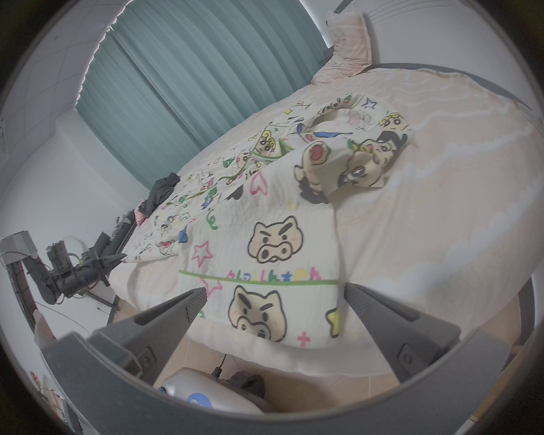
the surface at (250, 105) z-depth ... 129.0 centimetres
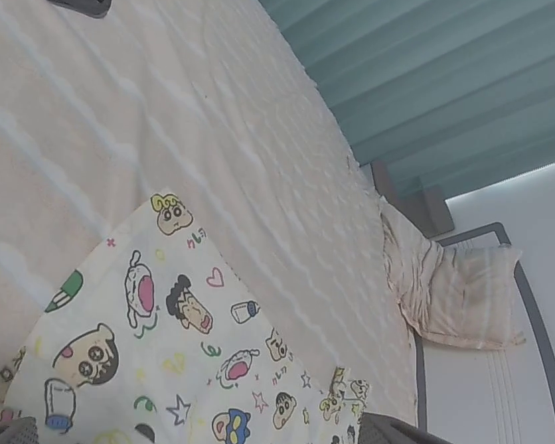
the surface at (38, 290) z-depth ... 18.5 centimetres
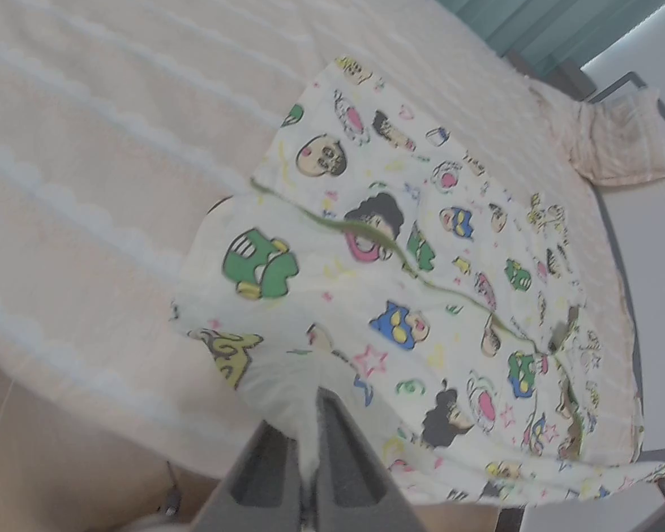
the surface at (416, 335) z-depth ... 21.9 centimetres
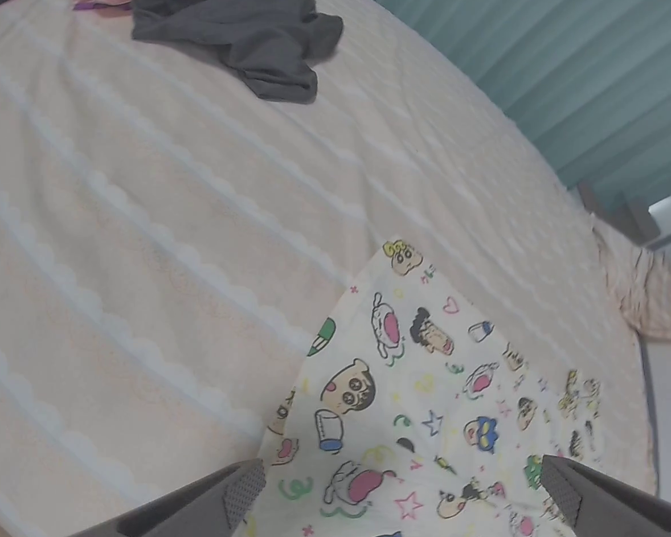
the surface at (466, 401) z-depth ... 27.0 centimetres
